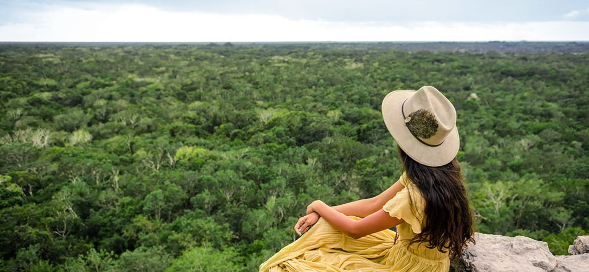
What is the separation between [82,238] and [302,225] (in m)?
17.4

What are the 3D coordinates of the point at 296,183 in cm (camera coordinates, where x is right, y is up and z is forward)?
(14, -282, 2047)

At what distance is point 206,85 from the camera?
5339cm

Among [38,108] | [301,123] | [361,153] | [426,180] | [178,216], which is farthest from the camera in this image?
[38,108]

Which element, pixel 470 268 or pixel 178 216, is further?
pixel 178 216

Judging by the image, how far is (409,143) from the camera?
8.63 ft

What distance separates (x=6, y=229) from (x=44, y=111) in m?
28.8

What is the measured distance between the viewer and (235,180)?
19.9 meters

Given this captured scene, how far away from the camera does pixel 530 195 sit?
18.6 m

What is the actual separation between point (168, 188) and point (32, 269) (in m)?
6.75

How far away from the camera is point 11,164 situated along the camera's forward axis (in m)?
23.0

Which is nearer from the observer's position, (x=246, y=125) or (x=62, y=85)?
(x=246, y=125)

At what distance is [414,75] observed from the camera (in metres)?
59.3

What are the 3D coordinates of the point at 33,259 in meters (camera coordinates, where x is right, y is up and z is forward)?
(-10.35, -4.89, 14.00)

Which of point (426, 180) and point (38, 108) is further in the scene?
point (38, 108)

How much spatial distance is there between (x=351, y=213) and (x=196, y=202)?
1617cm

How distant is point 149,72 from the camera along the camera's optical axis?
6681 cm

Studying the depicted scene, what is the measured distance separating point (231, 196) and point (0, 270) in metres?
9.84

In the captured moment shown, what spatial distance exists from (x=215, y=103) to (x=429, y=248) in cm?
4174

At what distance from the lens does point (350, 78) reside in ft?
196

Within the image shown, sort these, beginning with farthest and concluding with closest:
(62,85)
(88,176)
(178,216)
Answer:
(62,85)
(88,176)
(178,216)

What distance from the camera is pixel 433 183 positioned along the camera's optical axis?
2.57m

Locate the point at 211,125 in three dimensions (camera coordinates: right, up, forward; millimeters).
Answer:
(-8677, 1040, 36567)
